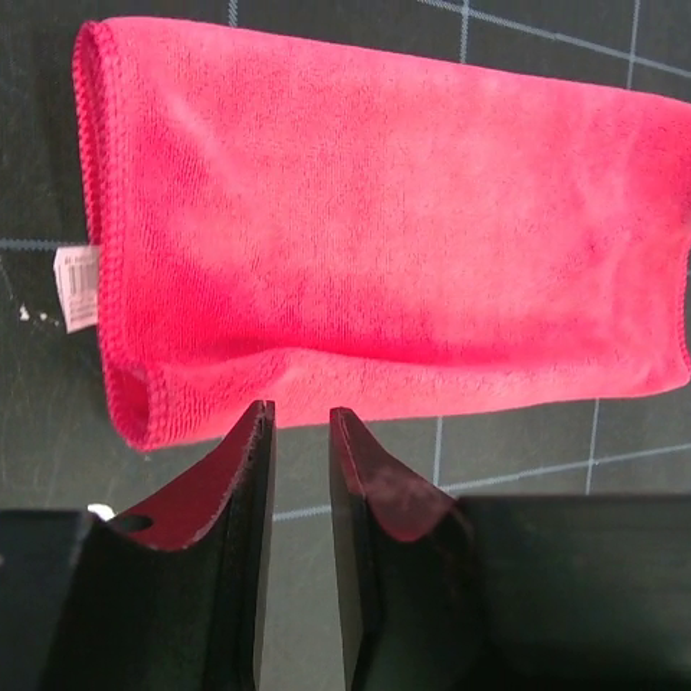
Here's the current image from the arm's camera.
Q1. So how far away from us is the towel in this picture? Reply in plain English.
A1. Roughly 223 millimeters from the viewpoint.

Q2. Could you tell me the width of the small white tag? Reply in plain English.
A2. 12 millimeters or so.

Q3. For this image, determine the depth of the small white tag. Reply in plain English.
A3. Its depth is about 170 millimeters.

